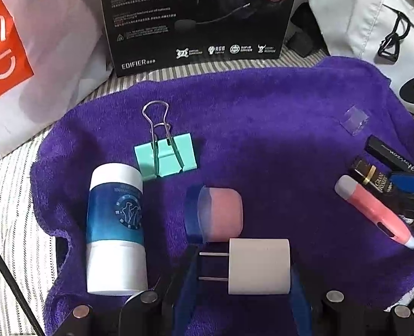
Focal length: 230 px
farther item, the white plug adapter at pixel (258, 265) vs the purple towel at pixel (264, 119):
the purple towel
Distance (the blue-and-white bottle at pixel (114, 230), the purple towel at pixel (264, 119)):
15 centimetres
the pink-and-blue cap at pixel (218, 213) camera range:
13 centimetres
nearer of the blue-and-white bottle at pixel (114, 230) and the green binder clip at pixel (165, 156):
the blue-and-white bottle
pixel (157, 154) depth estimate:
16 centimetres
